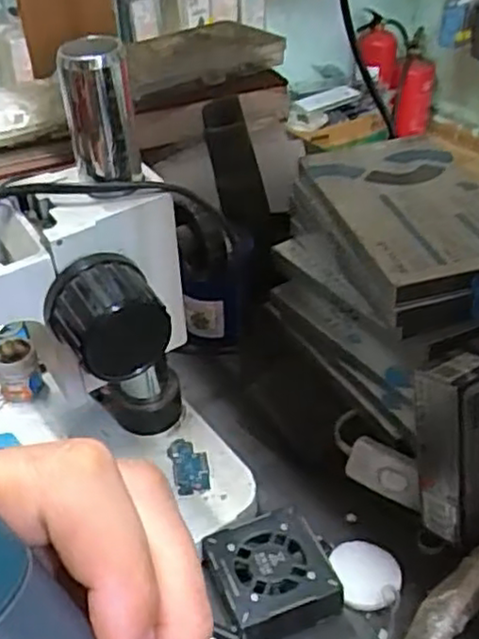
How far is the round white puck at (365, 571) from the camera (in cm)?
38.4
